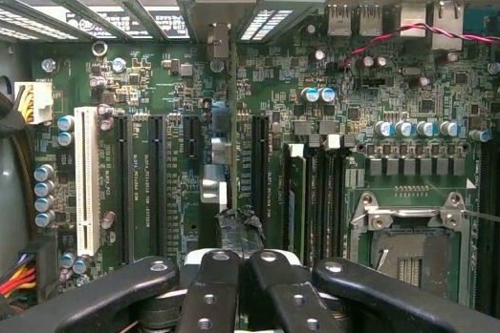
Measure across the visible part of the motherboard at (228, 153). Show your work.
Physical size ≈ 27.5 cm
Edges: (35, 146), (480, 164)
Apparent size = √((480 − 35)² + (164 − 146)²) = 445 px
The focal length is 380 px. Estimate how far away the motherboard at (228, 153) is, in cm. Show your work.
Depth = focal length × physical size ÷ apparent size = 380 × 27.5 ÷ 445 = 23.5 cm
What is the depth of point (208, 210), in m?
0.16
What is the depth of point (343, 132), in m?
0.23
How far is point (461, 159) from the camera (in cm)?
22.7
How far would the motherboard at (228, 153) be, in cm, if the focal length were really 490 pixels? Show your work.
Depth = focal length × physical size ÷ apparent size = 490 × 27.5 ÷ 445 = 30.3 cm
